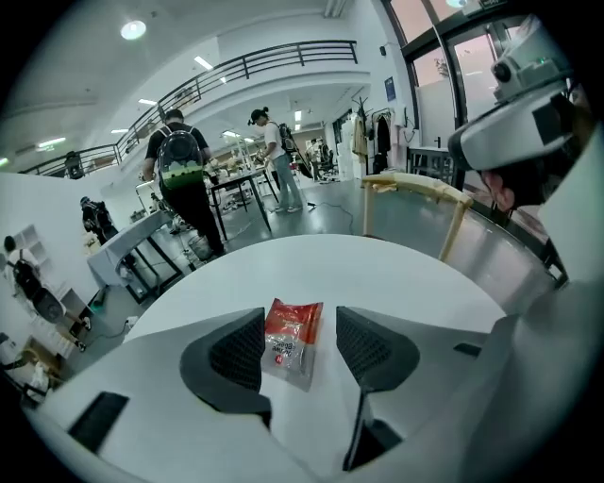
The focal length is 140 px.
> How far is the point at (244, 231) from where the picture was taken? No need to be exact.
2.2 metres
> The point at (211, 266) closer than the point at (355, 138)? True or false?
true
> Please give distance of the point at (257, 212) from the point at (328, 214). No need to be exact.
1.5 metres
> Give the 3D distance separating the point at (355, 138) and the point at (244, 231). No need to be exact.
2.7 metres
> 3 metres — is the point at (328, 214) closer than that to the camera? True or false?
true
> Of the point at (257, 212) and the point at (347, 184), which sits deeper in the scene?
the point at (347, 184)
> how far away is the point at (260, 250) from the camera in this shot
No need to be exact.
0.3 metres
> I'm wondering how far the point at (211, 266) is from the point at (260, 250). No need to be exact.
0.1 metres
